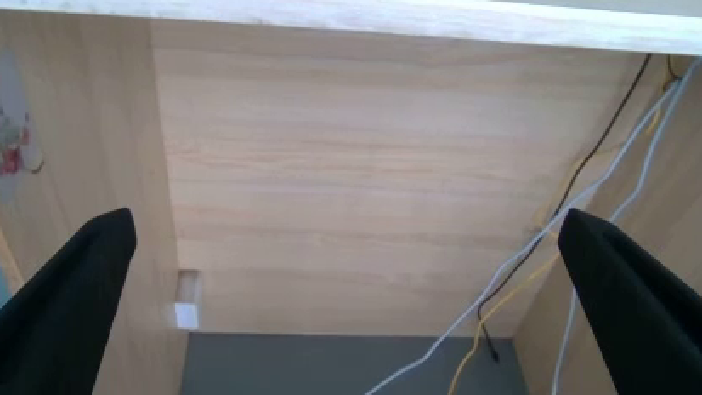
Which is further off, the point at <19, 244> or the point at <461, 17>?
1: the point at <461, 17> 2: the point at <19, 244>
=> 2
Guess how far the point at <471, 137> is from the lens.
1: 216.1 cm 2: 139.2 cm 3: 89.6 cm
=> 3
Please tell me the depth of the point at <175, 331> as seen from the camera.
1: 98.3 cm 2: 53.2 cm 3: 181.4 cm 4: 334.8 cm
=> 1
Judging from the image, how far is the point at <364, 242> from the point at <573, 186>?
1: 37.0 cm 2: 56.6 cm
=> 1
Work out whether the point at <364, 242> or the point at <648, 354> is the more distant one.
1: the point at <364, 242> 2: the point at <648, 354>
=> 1
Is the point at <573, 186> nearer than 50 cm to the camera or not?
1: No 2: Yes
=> 1
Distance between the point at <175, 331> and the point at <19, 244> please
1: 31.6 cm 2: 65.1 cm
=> 2
